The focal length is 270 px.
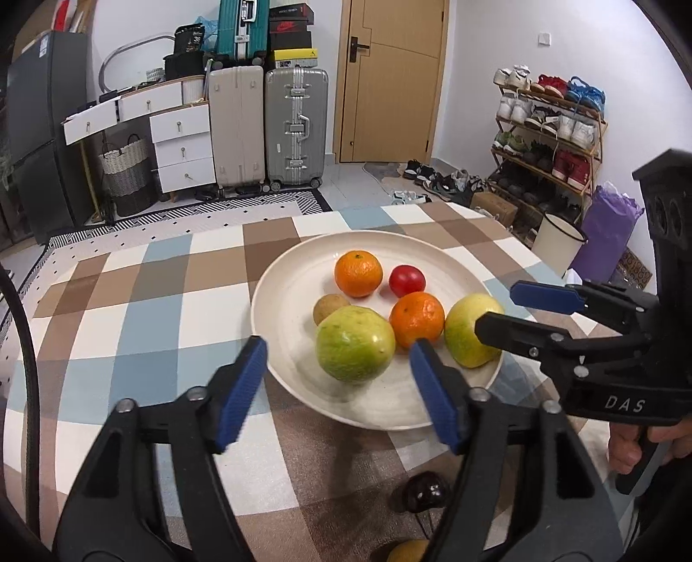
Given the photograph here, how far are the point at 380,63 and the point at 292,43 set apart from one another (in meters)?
0.82

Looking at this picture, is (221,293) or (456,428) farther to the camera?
(221,293)

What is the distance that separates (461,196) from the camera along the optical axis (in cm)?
147.1

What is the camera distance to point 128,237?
107.0 centimetres

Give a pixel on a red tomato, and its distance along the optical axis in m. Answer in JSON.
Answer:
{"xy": [407, 280], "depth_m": 0.217}

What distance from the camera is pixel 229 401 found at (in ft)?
0.23

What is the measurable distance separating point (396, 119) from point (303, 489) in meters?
2.33

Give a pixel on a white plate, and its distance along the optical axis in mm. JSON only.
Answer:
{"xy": [294, 277], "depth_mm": 231}

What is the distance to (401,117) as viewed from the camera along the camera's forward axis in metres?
1.93

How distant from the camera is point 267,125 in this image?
4.133ft

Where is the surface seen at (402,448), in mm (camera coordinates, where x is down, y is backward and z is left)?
(110, -133, -39)

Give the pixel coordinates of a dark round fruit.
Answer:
(426, 493)

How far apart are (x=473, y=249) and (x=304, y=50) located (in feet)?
4.98

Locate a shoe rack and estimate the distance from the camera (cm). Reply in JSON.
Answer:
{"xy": [549, 143], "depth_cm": 101.6}

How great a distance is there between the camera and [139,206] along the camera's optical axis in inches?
49.54

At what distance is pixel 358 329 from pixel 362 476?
9.0cm

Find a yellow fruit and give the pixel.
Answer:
[407, 552]

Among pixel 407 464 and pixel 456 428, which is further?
pixel 407 464

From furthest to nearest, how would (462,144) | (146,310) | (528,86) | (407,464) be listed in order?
(462,144)
(528,86)
(146,310)
(407,464)

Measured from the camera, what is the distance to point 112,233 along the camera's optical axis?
3.589 ft

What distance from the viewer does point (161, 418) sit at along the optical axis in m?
0.06

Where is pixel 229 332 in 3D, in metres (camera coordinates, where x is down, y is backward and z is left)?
(0.049, -0.195, 0.086)

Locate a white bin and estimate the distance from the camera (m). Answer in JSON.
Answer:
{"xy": [558, 244], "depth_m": 0.851}
